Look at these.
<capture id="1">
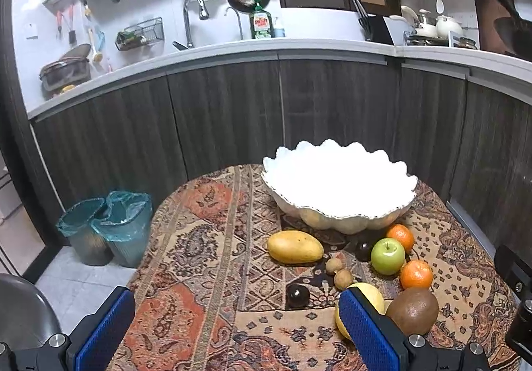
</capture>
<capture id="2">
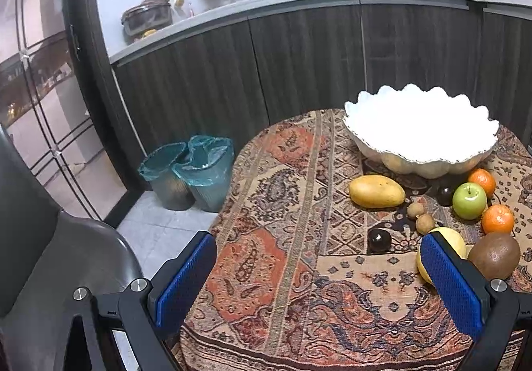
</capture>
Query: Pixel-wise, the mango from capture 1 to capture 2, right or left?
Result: right
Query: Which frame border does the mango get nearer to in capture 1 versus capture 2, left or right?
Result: left
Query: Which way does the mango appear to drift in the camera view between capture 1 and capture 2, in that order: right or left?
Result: right
